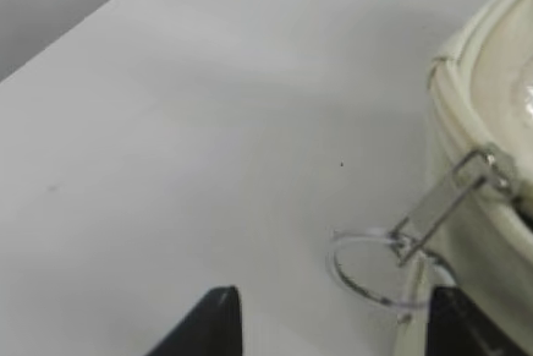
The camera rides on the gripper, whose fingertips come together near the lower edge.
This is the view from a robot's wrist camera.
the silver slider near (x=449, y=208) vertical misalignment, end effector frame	0.02 m up.
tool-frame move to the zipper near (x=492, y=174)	0.03 m right, 0.03 m up and 0.01 m forward.
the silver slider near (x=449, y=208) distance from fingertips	0.04 m.
